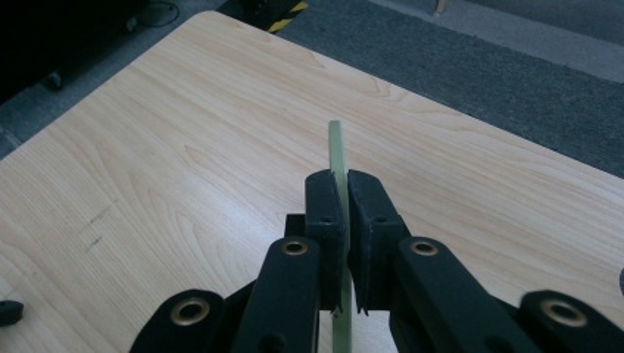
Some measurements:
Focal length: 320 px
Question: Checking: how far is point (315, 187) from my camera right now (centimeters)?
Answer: 9.5 cm

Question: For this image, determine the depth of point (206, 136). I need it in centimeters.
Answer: 32.8 cm

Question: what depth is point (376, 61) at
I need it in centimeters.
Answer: 120.7 cm

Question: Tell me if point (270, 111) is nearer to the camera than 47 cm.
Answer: yes

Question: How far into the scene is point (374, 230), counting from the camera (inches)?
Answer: 3.0 in

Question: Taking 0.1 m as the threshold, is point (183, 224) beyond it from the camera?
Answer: yes

